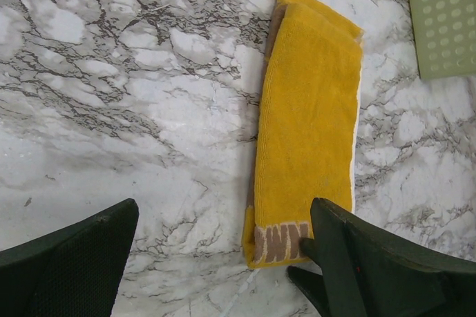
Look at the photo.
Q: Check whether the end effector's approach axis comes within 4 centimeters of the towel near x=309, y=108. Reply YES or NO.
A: NO.
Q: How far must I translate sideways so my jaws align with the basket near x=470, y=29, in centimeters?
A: 28.5 right
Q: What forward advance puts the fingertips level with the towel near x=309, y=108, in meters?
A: 0.147
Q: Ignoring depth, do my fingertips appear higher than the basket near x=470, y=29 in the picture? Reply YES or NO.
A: NO.
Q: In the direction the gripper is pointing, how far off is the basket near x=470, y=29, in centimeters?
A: 26.7
